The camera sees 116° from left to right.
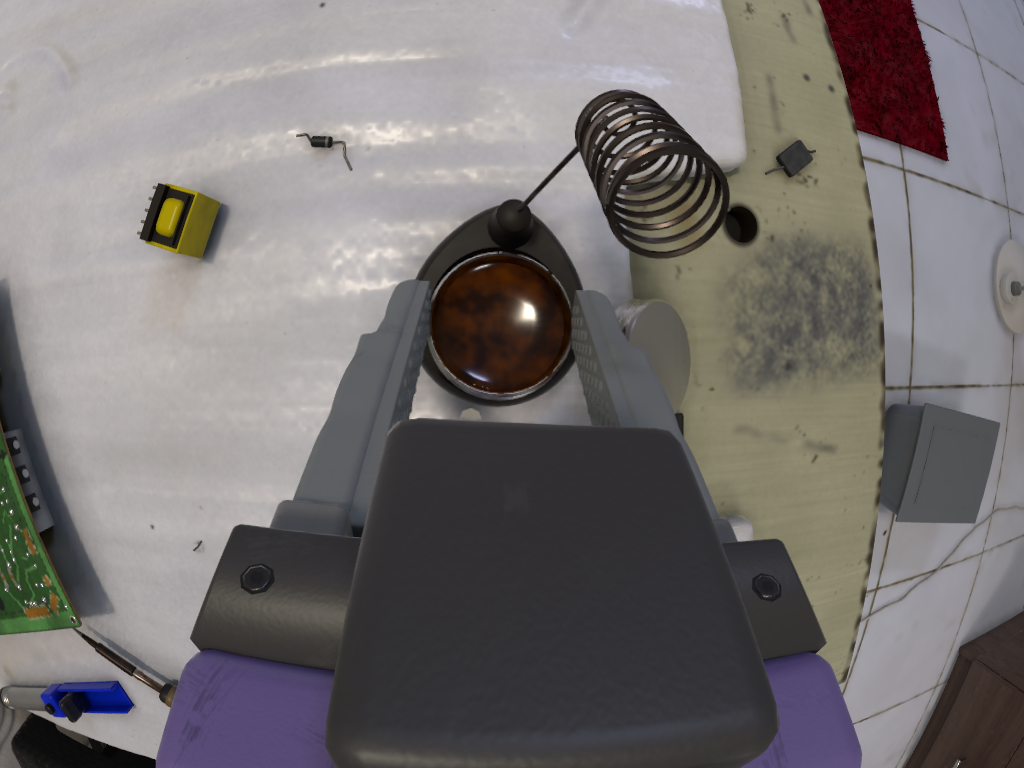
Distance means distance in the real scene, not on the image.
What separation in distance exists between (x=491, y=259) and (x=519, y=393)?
1.81 inches

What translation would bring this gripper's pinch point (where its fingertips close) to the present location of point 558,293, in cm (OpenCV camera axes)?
(1.9, -0.5, 0.2)

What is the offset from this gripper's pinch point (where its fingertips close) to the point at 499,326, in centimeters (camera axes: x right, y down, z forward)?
(-0.1, 0.6, 0.7)

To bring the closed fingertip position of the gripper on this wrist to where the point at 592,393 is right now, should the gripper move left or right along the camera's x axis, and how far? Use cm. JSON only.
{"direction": "right", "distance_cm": 2.4}

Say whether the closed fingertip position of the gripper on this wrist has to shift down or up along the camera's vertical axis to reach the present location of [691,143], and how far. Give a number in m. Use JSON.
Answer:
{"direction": "up", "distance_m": 0.025}

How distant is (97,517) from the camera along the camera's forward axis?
20.5 cm

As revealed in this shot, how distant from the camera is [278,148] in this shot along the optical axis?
0.634ft

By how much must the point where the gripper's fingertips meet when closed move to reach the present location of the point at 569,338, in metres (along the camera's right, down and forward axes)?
(0.022, 0.011, -0.003)

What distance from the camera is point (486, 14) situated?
0.19m

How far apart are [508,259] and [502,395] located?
0.150ft

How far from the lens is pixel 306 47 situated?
0.616ft

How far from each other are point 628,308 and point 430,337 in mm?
82

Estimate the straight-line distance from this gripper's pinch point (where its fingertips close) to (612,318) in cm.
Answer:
3.9

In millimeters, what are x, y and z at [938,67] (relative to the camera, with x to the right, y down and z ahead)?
(908, -674, 652)

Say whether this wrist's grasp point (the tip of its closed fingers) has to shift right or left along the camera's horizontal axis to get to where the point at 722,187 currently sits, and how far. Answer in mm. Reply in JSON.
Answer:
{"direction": "right", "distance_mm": 47}

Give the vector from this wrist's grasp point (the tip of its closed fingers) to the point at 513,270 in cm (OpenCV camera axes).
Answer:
(0.4, -1.4, 0.5)

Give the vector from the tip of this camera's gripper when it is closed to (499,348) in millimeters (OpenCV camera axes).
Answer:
(-1, 13, 7)

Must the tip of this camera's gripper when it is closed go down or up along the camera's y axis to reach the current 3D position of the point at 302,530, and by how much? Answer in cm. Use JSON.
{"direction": "down", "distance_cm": 4.8}

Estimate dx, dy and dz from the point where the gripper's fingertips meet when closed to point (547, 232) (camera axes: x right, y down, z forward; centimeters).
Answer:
(1.7, -3.4, 2.6)

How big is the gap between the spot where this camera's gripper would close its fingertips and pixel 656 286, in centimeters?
9.5
